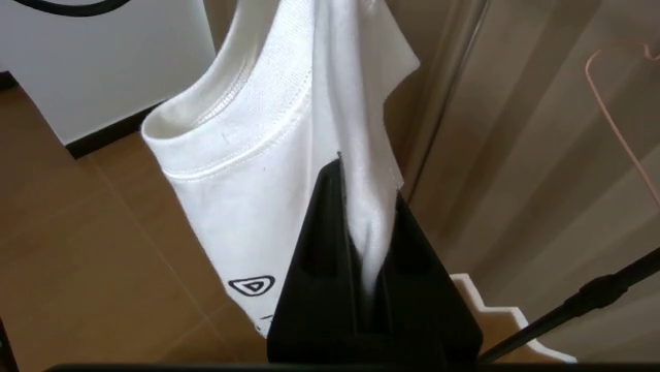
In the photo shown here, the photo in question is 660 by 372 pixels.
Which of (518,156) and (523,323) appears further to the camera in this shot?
(523,323)

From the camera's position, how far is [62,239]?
1.232 meters

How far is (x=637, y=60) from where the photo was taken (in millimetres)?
558

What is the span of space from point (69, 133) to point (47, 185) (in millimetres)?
235

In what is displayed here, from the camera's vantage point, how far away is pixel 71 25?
1.205 metres

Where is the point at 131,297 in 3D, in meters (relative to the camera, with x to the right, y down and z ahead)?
(-0.680, 0.375, 1.125)

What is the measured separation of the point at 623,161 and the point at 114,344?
1.438 meters

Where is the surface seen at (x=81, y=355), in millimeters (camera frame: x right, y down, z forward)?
(-765, 519, 1007)

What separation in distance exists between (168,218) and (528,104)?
1285mm

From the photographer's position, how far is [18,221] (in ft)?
4.136

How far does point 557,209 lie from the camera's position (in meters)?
0.854

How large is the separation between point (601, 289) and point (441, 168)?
624 mm

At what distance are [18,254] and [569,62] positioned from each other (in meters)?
1.749

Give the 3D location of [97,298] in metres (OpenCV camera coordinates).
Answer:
(-0.790, 0.375, 1.112)

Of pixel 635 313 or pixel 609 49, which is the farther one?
pixel 635 313

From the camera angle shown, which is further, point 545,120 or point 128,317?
point 128,317

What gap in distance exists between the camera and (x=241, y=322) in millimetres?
1113

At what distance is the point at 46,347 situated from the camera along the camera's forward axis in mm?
1007

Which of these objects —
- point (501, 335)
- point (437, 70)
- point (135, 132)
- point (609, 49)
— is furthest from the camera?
point (135, 132)

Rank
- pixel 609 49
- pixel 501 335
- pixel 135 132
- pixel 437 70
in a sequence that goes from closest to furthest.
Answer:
pixel 609 49 < pixel 437 70 < pixel 501 335 < pixel 135 132

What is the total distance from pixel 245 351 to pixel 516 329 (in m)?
0.924

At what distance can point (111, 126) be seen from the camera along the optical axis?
1518 mm

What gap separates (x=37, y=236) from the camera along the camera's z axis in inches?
48.37
